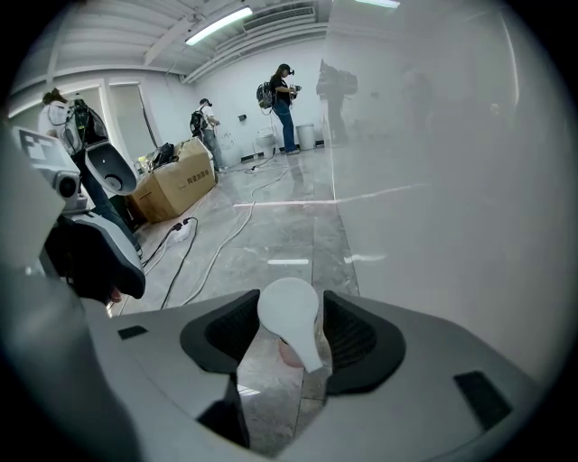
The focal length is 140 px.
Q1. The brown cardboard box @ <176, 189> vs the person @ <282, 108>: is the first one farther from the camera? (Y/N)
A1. N

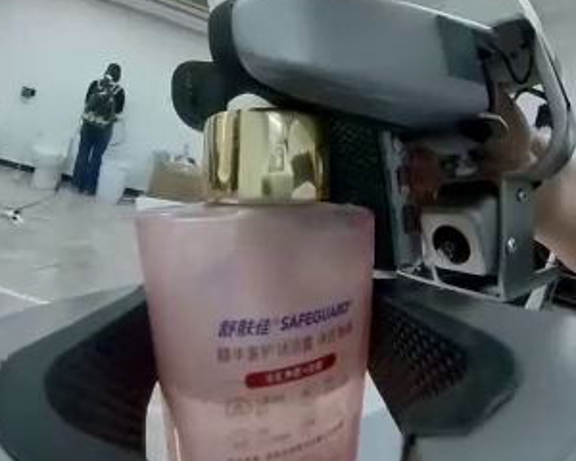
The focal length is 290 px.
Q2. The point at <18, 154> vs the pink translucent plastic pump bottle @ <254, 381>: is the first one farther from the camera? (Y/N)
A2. Y

